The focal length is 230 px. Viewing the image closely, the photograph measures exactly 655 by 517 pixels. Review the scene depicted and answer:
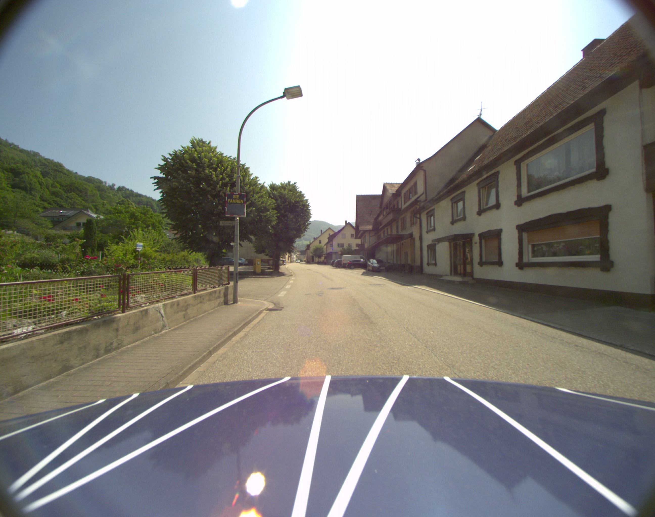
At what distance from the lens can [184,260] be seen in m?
27.0

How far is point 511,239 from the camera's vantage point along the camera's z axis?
9.73m

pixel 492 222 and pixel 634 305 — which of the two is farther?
pixel 492 222

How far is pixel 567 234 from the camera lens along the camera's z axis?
7516mm

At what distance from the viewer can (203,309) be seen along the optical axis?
6229 millimetres

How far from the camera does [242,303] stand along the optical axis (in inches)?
335

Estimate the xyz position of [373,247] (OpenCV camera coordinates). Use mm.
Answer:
(6695, -2073, 34743)

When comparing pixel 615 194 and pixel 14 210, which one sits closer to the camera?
pixel 615 194

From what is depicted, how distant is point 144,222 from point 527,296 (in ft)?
197

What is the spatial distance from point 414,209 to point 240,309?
19391 millimetres

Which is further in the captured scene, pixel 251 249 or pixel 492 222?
pixel 251 249

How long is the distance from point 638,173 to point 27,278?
17377 mm

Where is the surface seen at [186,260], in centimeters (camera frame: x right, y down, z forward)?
(-1704, -6, 2757)

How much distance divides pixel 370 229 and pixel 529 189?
3245 centimetres

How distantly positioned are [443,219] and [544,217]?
25.7 ft

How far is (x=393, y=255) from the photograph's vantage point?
1207 inches

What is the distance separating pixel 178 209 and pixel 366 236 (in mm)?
32911

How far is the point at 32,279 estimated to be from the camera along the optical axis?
27.6ft

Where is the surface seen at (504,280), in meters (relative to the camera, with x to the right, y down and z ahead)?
(7.79, 0.84, 10.20)

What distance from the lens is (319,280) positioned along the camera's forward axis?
58.2ft

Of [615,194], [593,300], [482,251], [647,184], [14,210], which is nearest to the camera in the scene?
[647,184]

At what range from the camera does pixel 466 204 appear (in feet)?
42.8

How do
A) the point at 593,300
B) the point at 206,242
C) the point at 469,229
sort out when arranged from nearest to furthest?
the point at 593,300 → the point at 469,229 → the point at 206,242
